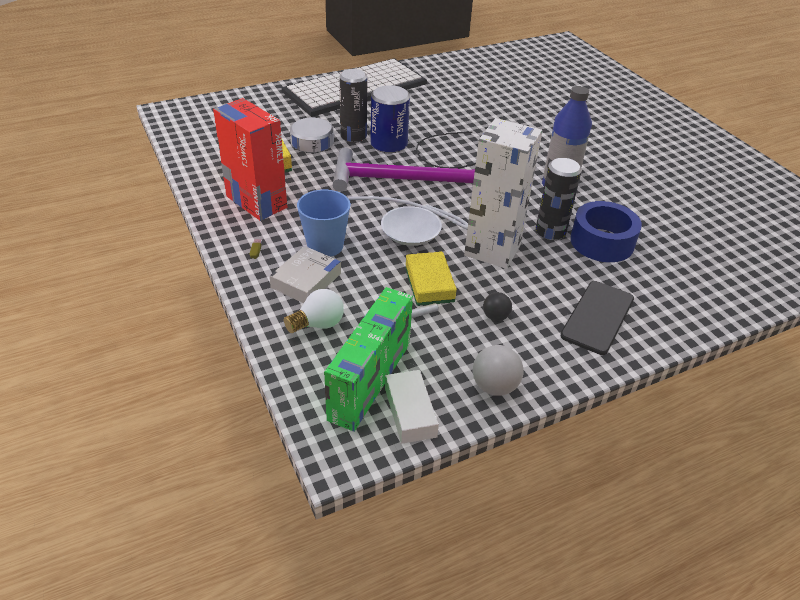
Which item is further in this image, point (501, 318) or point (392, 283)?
point (392, 283)

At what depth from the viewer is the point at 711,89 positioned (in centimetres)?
319.4

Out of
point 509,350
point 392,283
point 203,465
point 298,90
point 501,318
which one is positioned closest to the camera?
point 509,350

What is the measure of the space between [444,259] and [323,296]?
220 millimetres

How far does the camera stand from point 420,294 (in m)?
1.060

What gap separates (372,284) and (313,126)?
17.45 inches

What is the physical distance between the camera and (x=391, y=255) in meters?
1.163

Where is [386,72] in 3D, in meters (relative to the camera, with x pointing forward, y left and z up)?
(1.626, 0.031, 0.520)

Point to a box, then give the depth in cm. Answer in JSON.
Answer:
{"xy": [501, 191], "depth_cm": 106.2}

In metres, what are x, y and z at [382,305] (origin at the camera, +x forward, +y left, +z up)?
(0.934, 0.023, -0.007)

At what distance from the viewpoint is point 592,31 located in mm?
3636

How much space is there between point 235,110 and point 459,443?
0.647m

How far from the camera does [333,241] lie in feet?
3.708

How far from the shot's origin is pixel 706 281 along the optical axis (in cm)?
114.5

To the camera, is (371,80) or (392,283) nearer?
(392,283)

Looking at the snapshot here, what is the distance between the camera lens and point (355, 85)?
4.380 feet

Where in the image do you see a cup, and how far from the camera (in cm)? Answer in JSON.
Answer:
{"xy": [324, 230], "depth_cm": 110.6}

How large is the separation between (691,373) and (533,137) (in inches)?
45.13

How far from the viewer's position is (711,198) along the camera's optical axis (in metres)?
1.323
